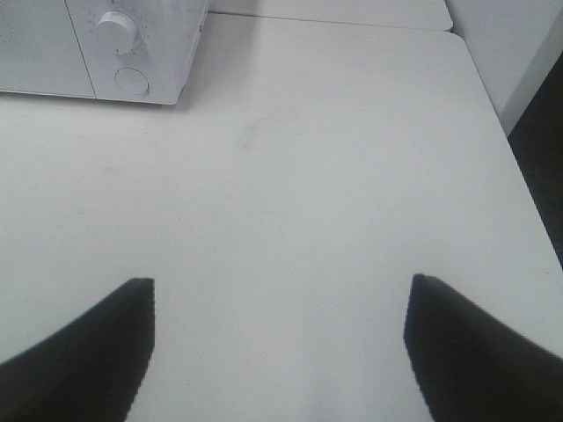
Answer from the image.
**Question:** What vertical offset, in the gripper frame, lies between the round button at (x=132, y=81) and the gripper's approach axis (centimeters)? Return JSON. Count up as positive.
**Answer:** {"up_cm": 1.5}

**Question:** Horizontal alignment with the round button at (x=132, y=81) requires moving which way, left or right? Return JSON.
**Answer:** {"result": "left"}

**Question:** Tool tip moves 80cm along its heading. Still short of the round button at (x=132, y=81) afterwards? Return JSON.
**Answer:** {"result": false}

